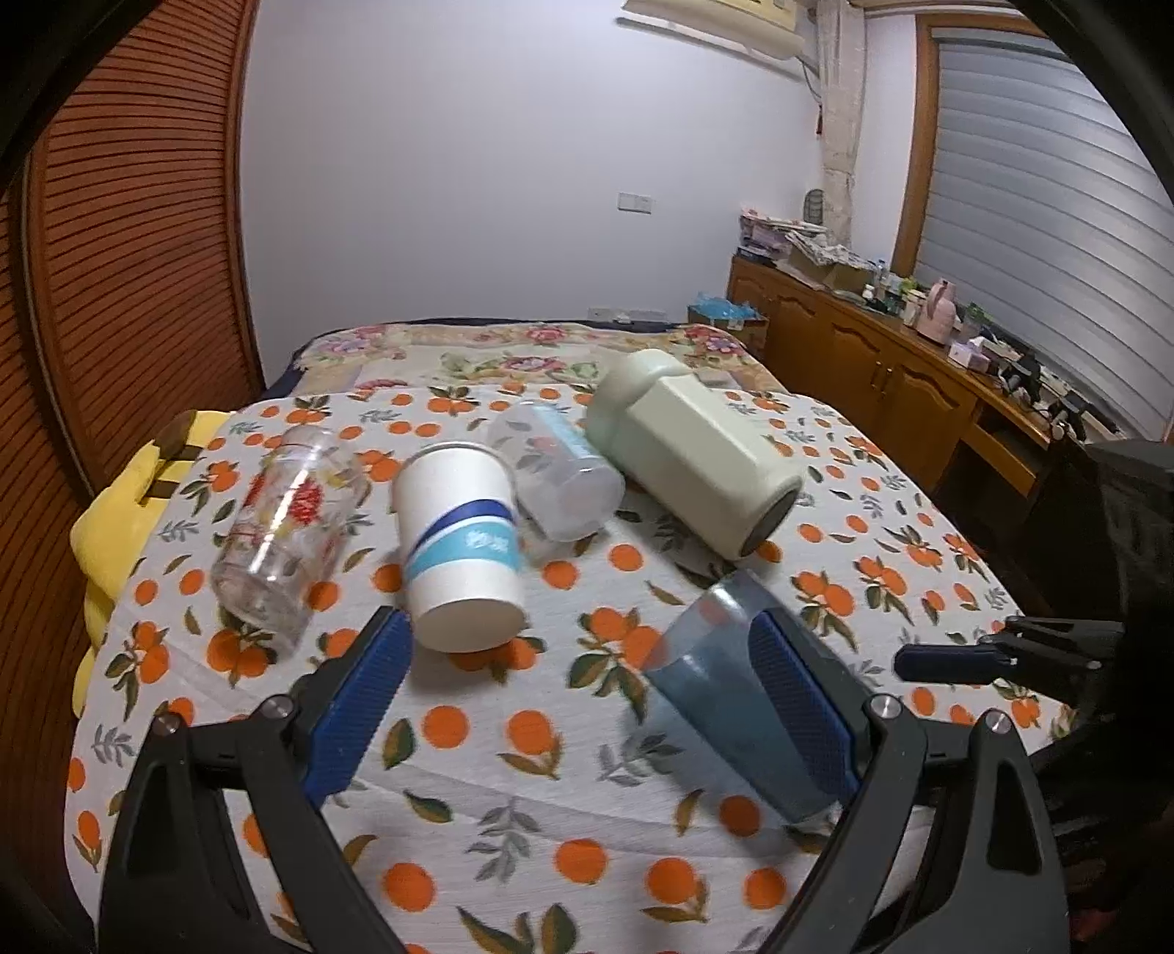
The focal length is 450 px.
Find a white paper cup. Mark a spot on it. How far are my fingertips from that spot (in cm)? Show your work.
Where the fingertips would meet: at (582, 605), depth ≈ 13.1 cm
White paper cup: at (454, 492), depth ≈ 20.3 cm
Ahead = object depth - fingertip depth = 20.3 - 13.1 = 7.2 cm
Right of the fingertips ≈ -5.9 cm
Down from the fingertips ≈ -3.3 cm
Total distance = sqrt(ahead^2 + right^2 + down^2) = sqrt(7.2^2 + (-5.9)^2 + (-3.3)^2) = 9.9 cm
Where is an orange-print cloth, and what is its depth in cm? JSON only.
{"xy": [527, 787], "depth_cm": 15.4}
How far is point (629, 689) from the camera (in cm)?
19.8
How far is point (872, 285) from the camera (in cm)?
152.7
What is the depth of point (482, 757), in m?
0.162
